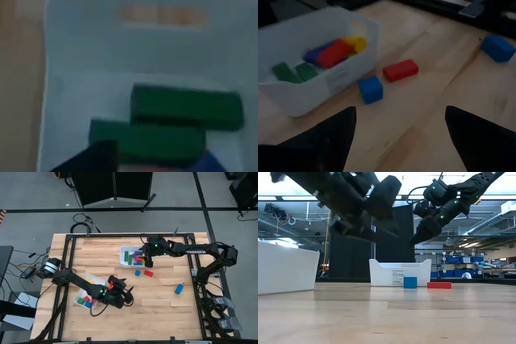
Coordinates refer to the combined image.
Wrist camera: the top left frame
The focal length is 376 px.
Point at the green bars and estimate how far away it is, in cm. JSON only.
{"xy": [181, 117], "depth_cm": 24.6}
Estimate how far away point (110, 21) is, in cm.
23.0
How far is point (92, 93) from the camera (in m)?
0.261
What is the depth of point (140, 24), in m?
0.239
